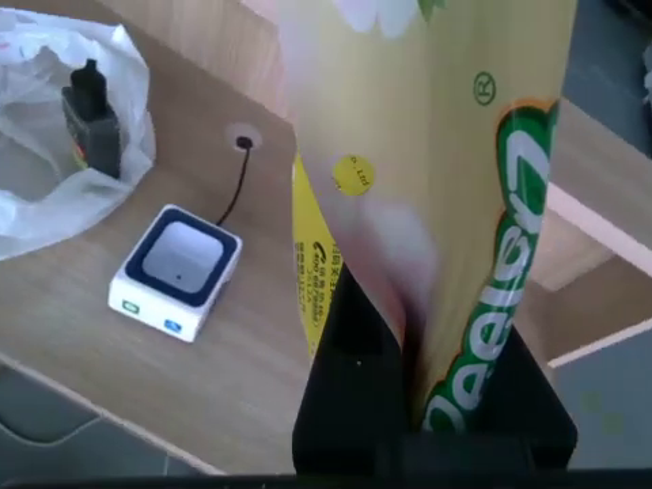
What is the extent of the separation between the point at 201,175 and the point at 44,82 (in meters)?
0.193

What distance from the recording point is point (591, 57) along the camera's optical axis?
10.433 feet

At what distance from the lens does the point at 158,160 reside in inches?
22.65

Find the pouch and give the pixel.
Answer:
(431, 203)

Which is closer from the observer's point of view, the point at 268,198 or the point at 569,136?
the point at 569,136

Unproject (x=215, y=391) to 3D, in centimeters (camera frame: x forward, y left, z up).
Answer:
(47.7, 11.6, -15.5)

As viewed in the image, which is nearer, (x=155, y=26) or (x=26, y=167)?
(x=26, y=167)

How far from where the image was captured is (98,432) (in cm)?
99.2

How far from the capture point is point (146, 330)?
48.0 centimetres

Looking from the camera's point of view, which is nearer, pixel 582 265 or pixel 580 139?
pixel 580 139

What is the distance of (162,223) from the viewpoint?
46.8 cm

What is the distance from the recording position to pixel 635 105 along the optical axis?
121.59 inches

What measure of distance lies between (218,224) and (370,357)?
491 mm

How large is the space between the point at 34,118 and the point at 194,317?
1.015 feet

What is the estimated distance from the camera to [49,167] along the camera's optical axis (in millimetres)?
517

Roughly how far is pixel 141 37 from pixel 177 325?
1.464ft

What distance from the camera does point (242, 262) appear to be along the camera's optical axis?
0.553 metres

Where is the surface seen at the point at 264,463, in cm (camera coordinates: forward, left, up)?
(46.0, 6.3, -22.5)
